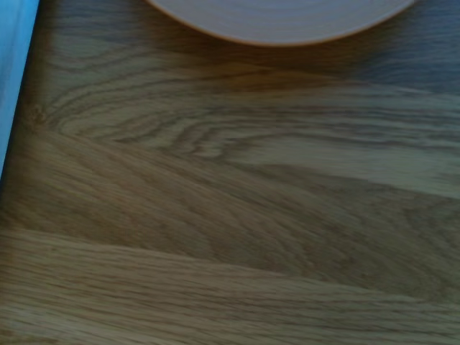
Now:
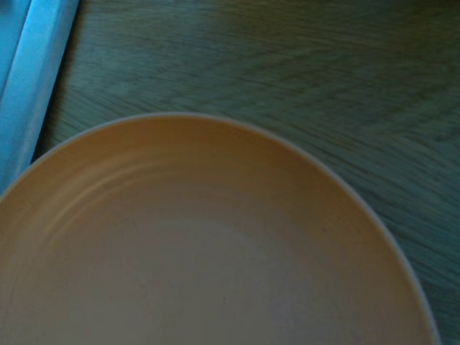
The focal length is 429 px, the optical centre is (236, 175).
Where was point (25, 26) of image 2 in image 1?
out of view
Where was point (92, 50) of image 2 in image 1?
out of view
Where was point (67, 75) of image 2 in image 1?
out of view
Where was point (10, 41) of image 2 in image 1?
out of view
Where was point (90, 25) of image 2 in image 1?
out of view
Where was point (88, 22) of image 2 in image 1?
out of view
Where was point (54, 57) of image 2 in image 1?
out of view
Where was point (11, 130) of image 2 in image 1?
out of view
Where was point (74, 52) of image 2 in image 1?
out of view
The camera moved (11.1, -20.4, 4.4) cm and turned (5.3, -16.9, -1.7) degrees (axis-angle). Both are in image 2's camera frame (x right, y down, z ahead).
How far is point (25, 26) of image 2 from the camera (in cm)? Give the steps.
Match in image 1: out of view, so can't triangulate
Depth ~ 19.8 cm
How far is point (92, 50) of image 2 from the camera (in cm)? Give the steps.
Match in image 1: out of view, so can't triangulate
Depth ~ 19.0 cm
